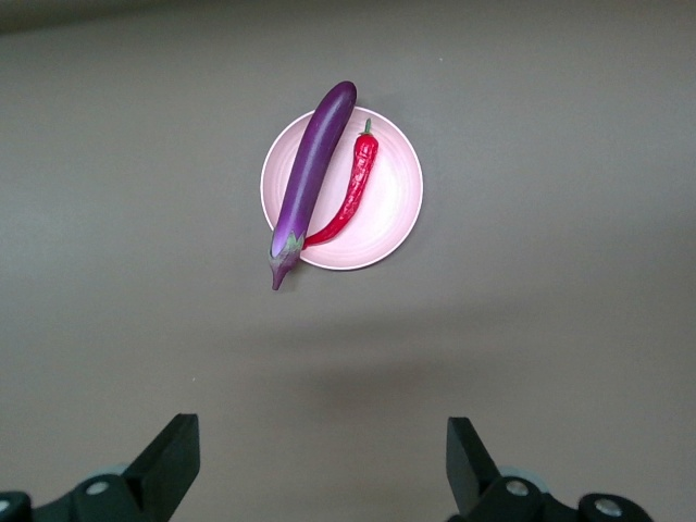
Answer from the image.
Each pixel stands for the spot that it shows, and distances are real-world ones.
(1) Can you measure the spot at column 131, row 359 to the spot at column 317, row 233? A rough figure will do.
Solution: Around 307 millimetres
(2) From the camera, how far is the spot at column 131, row 359? A rough figure will do.
Solution: Around 564 millimetres
(3) Compare the depth of the spot at column 493, row 494 and the spot at column 492, row 434. Which is farther?
Solution: The spot at column 492, row 434
(4) How far is the spot at column 492, row 434 away from the spot at column 342, row 378? A rough figure will do.
Solution: Around 207 millimetres
(5) Now find how far the spot at column 276, row 146 is from the spot at column 493, row 494. A rough figure will do.
Solution: Around 472 millimetres
(6) Estimate how far from the lens the spot at column 317, row 233 is. A rough figure will do.
Solution: Around 524 millimetres
